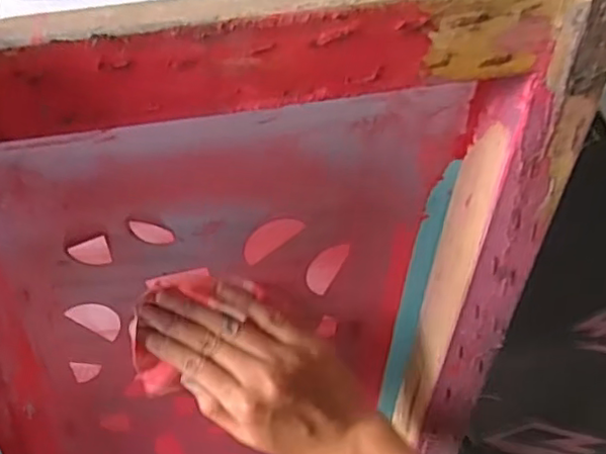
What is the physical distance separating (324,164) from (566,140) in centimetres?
11.0

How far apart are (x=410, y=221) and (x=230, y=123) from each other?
12.8 centimetres

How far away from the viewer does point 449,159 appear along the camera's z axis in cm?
36.6

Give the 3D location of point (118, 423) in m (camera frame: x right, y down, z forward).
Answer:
(-0.127, 0.136, 0.410)

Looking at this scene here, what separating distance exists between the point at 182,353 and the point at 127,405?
0.233 ft

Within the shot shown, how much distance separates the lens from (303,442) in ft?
1.218

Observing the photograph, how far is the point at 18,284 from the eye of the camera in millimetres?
323

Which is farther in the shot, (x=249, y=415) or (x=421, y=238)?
(x=421, y=238)

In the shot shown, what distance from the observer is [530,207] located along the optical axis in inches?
13.83

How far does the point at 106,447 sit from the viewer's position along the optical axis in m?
0.422

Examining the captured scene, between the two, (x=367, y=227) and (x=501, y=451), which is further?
(x=501, y=451)

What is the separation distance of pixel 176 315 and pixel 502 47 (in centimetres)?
21.1

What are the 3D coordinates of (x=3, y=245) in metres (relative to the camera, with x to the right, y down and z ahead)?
(-0.155, 0.008, 0.305)

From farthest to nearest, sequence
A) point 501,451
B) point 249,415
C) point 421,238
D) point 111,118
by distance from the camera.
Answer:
point 501,451, point 421,238, point 249,415, point 111,118

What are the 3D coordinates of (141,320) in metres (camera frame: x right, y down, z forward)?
(-0.097, 0.055, 0.362)

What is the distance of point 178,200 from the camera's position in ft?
1.077

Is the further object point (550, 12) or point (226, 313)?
point (226, 313)

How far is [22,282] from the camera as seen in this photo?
1.058 feet

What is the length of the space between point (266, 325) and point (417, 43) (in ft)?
0.574

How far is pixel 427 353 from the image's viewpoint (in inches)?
16.65

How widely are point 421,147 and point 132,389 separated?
0.229 metres

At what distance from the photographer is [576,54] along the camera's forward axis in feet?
0.959

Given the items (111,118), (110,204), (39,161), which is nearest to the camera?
(111,118)
